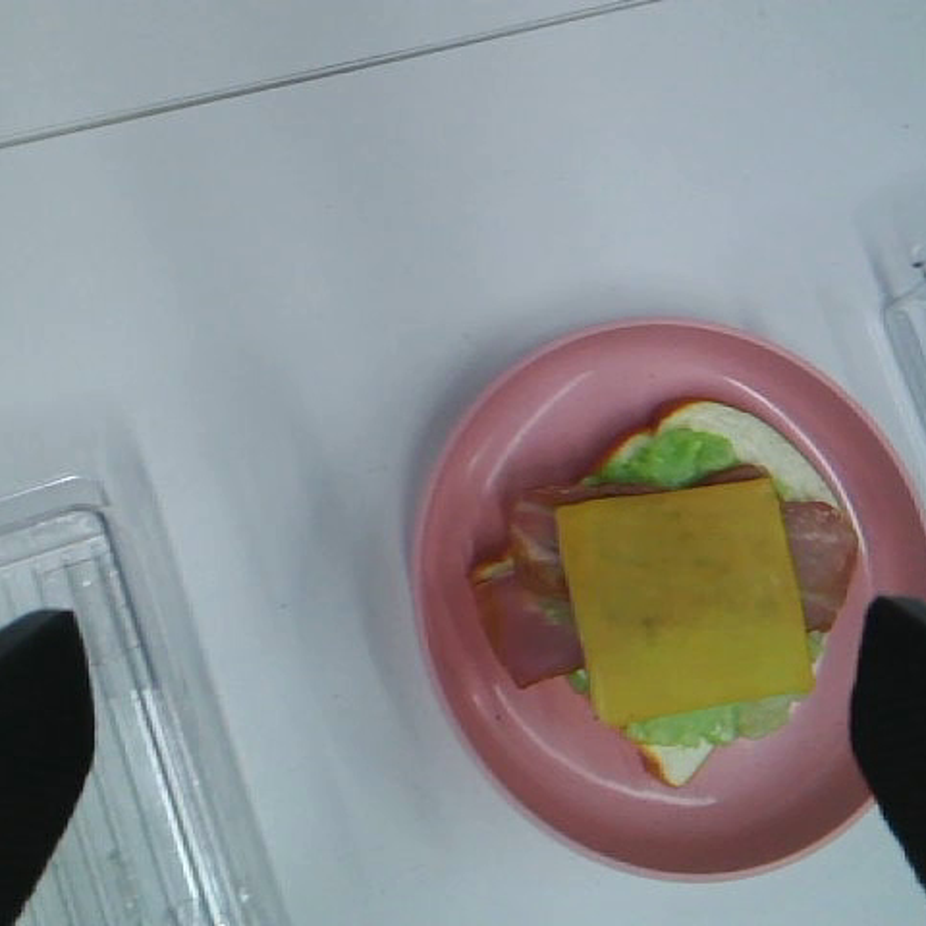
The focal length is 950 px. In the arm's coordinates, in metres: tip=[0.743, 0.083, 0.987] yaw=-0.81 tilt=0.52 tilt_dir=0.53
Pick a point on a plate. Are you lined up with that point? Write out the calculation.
Plate: at (770, 799)
Where the gripper would land: (373, 592)
Gap right in the picture ≈ 0.153 m
Gap up in the picture ≈ -0.077 m
Picture right, in the arm's axes = (cos(yaw), sin(yaw)) = (cos(-0.81), sin(-0.81)) = (0.689, -0.724)
Picture up, in the arm's axes = (-sin(yaw), cos(yaw)) = (0.724, 0.689)
Move = gap right × picture right + gap up × picture up = 0.153 × (0.689, -0.724) + (-0.077) × (0.724, 0.689) = (0.050, -0.164) m
Goal = tip + move = (0.743, 0.083) + (0.050, -0.164) = (0.793, -0.081) m
Length of the move = √(0.050² + (-0.164)²) = 0.171 m
Lined up (within 0.02 m)? 0.171 ≥ 0.02, so no
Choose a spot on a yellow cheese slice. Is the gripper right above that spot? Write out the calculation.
Yellow cheese slice: at (680, 577)
Where the gripper would land: (373, 592)
Gap right in the picture ≈ 0.112 m
Gap up in the picture ≈ 0.007 m
Picture right, in the arm's axes = (cos(yaw), sin(yaw)) = (cos(-0.81), sin(-0.81)) = (0.689, -0.724)
Picture up, in the arm's axes = (-sin(yaw), cos(yaw)) = (0.724, 0.689)
Move = gap right × picture right + gap up × picture up = 0.112 × (0.689, -0.724) + 0.007 × (0.724, 0.689) = (0.082, -0.076) m
Goal = tip + move = (0.743, 0.083) + (0.082, -0.076) = (0.825, 0.007) m
Length of the move = √(0.082² + (-0.076)²) = 0.112 m
Lined up (within 0.02 m)? 0.112 ≥ 0.02, so no
